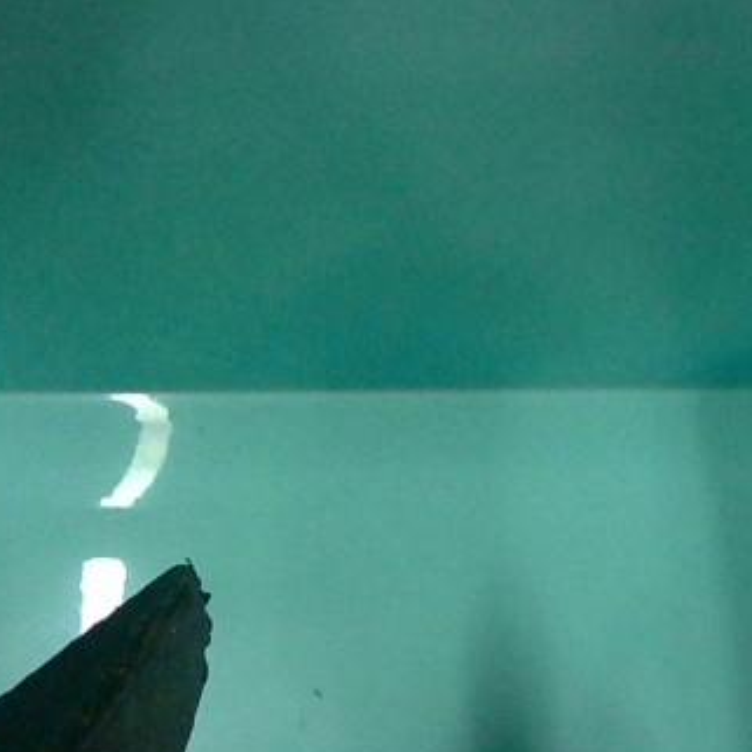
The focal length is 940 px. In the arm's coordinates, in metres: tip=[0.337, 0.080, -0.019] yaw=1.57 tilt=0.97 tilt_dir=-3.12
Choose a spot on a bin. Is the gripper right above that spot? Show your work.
Bin: pixel (617, 329)
Spot straight below the gripper: (574, 692)
Gap right in the picture ≈ 0.007 m
Gap up in the picture ≈ 0.057 m
Picture right, in the arm's axes = (cos(yaw), sin(yaw)) = (cos(1.57), sin(1.57)) = (0.001, 1.000)
Picture up, in the arm's axes = (-sin(yaw), cos(yaw)) = (-1.000, 0.001)
Move = gap right · picture right + gap up · picture up = 0.007 · (0.001, 1.000) + 0.057 · (-1.000, 0.001) = (-0.057, 0.007) m
Goal = tip + move = (0.337, 0.080) + (-0.057, 0.007) = (0.280, 0.087) m
Length of the move = √((-0.057)² + 0.007²) = 0.057 m
Lined up (within 0.02 m)? 0.057 ≥ 0.02, so no
